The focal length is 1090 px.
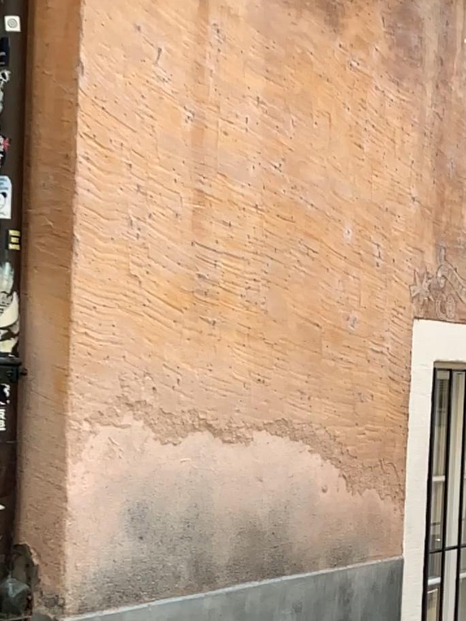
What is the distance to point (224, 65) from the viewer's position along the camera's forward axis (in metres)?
3.19

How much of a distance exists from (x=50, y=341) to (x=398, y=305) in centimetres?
147

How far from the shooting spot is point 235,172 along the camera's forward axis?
3225 millimetres

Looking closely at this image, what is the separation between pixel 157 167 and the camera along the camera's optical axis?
298 cm

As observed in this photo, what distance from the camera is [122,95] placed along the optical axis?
290 centimetres

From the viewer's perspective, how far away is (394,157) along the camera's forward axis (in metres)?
3.81

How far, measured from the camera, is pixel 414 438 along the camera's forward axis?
3917 mm

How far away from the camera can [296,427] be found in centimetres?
344

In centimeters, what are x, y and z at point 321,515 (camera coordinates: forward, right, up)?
(355, 29, -67)

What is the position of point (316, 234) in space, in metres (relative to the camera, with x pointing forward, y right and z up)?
(3.52, 0.27, 0.24)

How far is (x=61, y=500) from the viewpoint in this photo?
2.79m

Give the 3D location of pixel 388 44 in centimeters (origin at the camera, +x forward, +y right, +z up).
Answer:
(378, 53, 89)

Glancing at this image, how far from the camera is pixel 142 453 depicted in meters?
2.94
